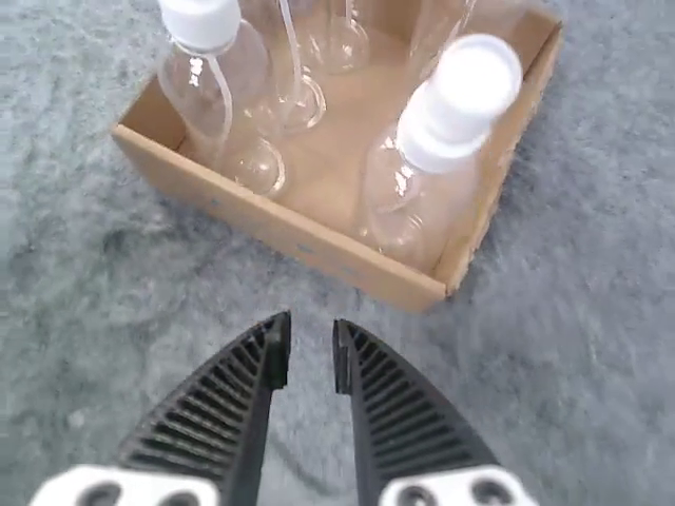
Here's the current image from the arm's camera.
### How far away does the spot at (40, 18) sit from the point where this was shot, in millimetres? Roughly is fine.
284mm

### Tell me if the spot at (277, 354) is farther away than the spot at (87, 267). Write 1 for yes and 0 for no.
0

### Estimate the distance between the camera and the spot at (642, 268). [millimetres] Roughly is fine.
239mm

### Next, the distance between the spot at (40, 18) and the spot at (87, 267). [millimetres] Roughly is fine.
162mm

